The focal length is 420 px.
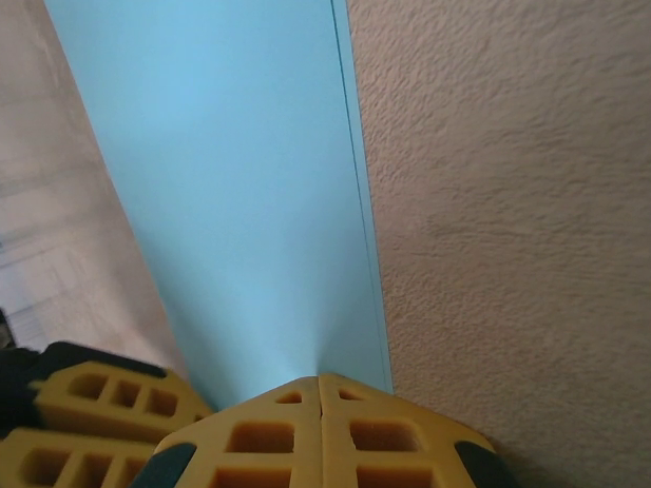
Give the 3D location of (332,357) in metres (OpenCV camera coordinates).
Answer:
(0.001, 0.023, 0.082)

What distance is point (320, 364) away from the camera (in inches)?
3.41

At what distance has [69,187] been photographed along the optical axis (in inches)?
6.84

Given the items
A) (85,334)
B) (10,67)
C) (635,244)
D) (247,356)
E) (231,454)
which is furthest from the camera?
(85,334)

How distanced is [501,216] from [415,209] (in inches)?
0.45

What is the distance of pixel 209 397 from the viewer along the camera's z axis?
0.498 ft

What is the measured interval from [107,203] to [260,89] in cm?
10.4

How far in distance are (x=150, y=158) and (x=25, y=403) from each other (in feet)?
0.27

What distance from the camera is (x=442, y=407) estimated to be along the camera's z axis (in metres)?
0.07

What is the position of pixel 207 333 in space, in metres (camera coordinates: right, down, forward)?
(-0.036, 0.027, 0.125)

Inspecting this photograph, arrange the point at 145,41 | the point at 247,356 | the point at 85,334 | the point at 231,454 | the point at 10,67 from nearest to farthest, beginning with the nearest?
1. the point at 231,454
2. the point at 145,41
3. the point at 247,356
4. the point at 10,67
5. the point at 85,334

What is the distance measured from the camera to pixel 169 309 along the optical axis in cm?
14.4

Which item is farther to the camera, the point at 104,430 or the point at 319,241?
the point at 104,430

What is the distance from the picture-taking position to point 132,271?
157 mm

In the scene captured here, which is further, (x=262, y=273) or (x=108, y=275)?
(x=108, y=275)

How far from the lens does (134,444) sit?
0.12 m

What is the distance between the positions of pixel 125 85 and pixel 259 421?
8.2 centimetres

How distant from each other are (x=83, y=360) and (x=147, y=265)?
38mm

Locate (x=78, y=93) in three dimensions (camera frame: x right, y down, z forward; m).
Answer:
(-0.073, -0.045, 0.122)

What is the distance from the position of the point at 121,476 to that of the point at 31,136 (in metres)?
0.16

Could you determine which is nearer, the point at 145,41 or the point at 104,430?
the point at 145,41

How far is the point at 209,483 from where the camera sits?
2.19 inches

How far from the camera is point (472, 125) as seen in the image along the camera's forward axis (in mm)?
45
